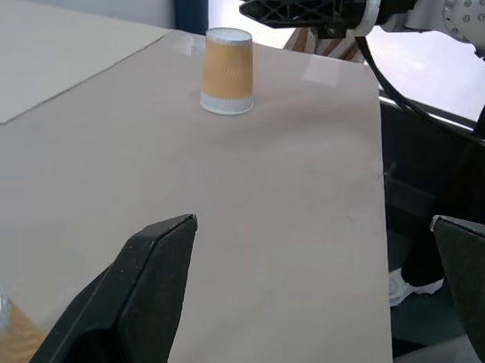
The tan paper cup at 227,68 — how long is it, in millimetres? roughly 101 millimetres
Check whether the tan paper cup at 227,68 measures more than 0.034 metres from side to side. yes
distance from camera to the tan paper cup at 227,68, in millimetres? roughly 410 millimetres
